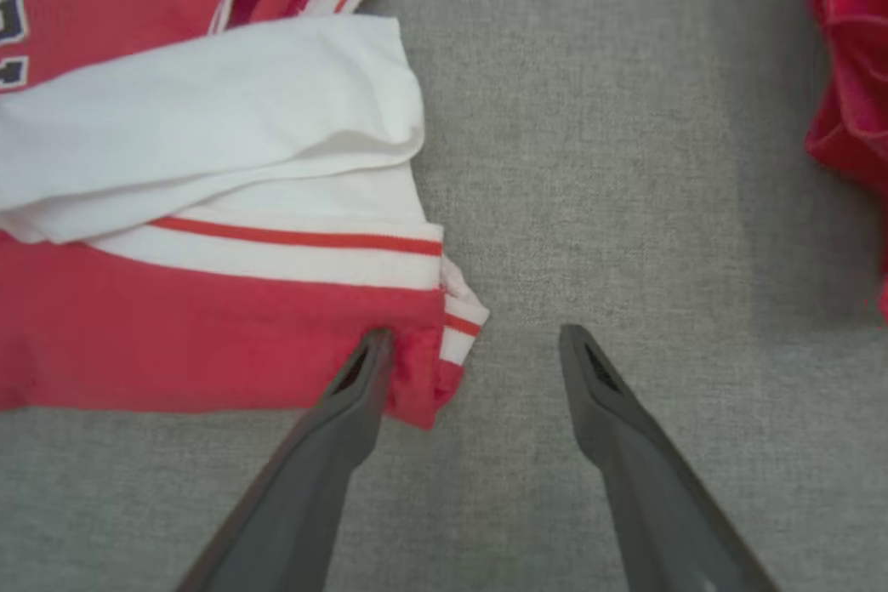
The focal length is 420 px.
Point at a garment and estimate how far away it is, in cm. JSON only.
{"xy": [223, 181], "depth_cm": 11.1}
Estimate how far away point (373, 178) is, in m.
0.116
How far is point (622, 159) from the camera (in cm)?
12.8
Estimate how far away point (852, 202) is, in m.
0.126
